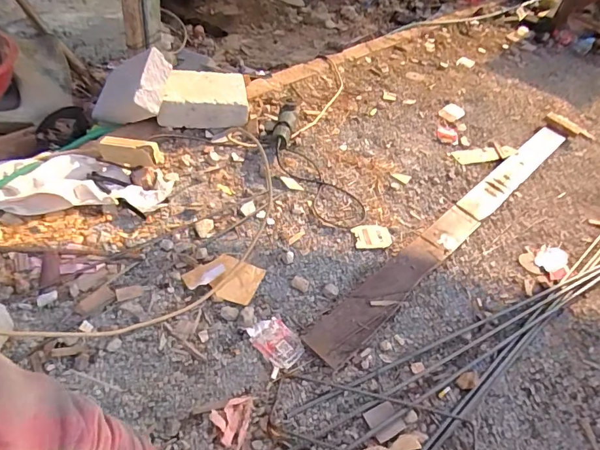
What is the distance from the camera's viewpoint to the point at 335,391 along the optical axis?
0.786 meters

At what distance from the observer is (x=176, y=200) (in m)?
1.066

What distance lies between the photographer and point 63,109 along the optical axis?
119.4cm

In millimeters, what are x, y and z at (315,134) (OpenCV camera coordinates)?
(48, -287, 1330)

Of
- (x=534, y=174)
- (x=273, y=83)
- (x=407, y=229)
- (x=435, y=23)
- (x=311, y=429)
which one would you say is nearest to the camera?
(x=311, y=429)

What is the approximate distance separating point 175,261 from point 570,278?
94.9cm

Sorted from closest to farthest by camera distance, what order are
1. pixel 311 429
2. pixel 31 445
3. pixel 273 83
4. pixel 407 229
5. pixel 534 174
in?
1. pixel 31 445
2. pixel 311 429
3. pixel 407 229
4. pixel 534 174
5. pixel 273 83

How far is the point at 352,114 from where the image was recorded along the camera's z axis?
4.726 feet

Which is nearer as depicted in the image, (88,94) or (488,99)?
(88,94)

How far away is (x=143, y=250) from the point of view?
0.941 metres

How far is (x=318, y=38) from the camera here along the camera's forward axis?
201.3 cm

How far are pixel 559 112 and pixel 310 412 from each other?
1466mm

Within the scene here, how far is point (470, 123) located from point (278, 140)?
0.712 m

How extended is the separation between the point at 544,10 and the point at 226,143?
193.4 cm

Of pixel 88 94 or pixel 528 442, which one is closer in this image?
pixel 528 442

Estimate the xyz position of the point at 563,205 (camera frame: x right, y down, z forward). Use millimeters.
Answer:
(778, -57, 1240)

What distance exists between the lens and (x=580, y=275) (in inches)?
40.92

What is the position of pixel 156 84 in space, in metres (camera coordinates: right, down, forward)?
(-0.386, -0.376, 1.125)

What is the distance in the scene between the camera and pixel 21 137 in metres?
1.082

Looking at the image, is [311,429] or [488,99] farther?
[488,99]

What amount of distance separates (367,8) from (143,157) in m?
1.621

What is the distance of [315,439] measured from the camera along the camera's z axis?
0.719 m

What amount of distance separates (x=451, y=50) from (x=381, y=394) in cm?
161.6
